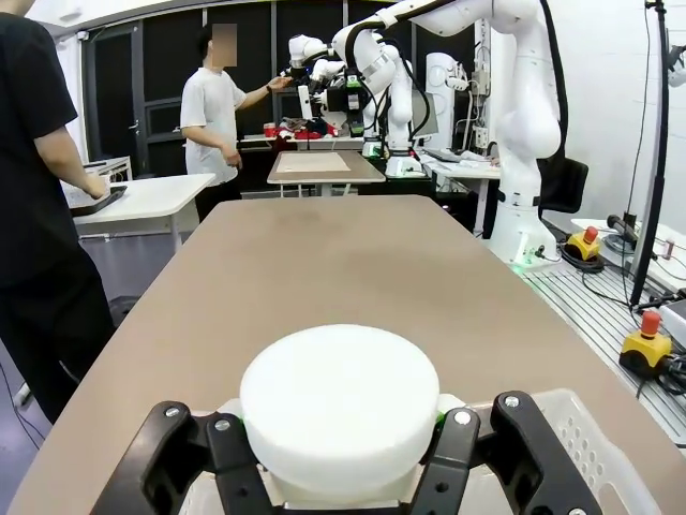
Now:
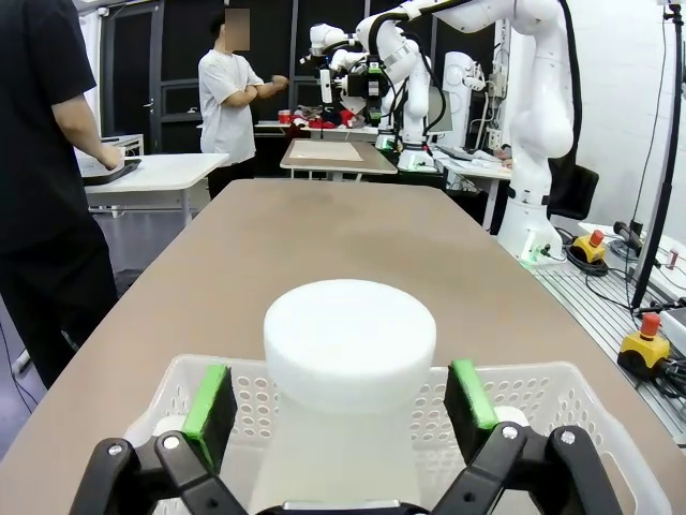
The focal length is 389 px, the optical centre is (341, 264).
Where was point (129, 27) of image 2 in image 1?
[109, 50]
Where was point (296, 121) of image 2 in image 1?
[282, 134]
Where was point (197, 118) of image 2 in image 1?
[182, 137]
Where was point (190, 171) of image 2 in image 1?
[176, 194]
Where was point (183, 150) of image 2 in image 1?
[170, 171]
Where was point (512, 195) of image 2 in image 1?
[502, 199]
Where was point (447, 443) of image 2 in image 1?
hidden
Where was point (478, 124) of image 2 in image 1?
[464, 124]
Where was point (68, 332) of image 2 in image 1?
[67, 364]
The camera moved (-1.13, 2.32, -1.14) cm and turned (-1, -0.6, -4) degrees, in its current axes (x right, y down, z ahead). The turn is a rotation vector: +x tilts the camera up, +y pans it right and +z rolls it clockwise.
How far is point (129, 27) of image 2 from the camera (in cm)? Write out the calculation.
In image 1: (109, 50)
Lens distortion: too large to triangulate
Estimated depth ≈ 394.3 cm
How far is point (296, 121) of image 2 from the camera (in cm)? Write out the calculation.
In image 1: (282, 134)
Lens distortion: small
Without the rotation = (282, 134) rotated by (1, 0.6, 4) degrees = (295, 123)
Parallax in y = 123 − 121 = 2 px, too small to triangulate
Estimated depth ≈ 400.6 cm
